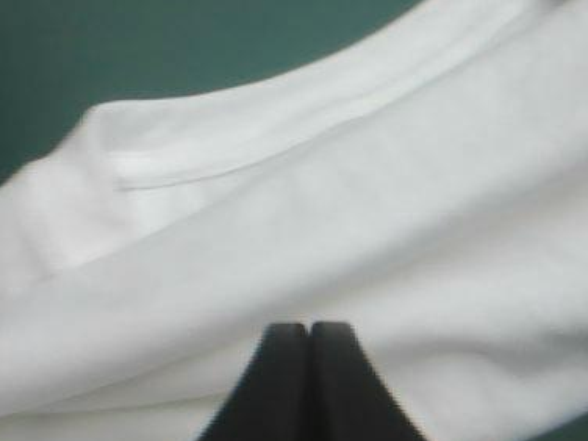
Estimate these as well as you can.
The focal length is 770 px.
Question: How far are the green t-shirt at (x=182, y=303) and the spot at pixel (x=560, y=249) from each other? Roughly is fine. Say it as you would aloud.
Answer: No green t-shirt in view

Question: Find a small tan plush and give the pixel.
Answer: Not in this picture

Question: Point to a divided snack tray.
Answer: Not in the image

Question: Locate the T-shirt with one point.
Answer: (x=438, y=230)

